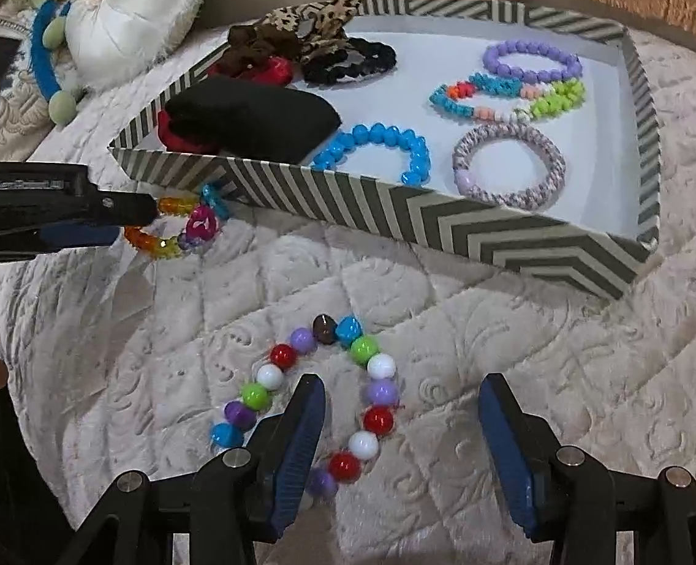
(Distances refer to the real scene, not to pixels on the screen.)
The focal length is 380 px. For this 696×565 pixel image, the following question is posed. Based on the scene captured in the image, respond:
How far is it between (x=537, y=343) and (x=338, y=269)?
84 millimetres

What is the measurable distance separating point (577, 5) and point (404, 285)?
0.379m

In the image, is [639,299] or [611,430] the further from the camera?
[639,299]

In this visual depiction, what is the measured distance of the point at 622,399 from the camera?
0.326 ft

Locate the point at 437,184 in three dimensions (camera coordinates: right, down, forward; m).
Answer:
(0.041, -0.046, 0.168)

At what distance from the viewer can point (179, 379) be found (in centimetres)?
14.7

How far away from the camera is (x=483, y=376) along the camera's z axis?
11.8 centimetres

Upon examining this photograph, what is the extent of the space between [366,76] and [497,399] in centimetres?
22.7

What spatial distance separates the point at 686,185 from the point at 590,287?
10.6 centimetres

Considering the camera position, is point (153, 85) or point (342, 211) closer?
point (342, 211)

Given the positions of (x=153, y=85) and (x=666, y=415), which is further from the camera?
(x=153, y=85)

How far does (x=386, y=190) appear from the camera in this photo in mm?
129

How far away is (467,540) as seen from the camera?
0.090 m

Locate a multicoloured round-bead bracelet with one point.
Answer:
[326, 393]

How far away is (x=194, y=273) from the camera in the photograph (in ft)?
0.587

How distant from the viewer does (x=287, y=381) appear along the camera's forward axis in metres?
0.134

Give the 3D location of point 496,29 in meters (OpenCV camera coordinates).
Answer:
(0.111, -0.204, 0.235)

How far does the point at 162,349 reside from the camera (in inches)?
6.24

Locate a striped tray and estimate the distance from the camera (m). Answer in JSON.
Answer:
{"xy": [454, 228], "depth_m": 0.129}
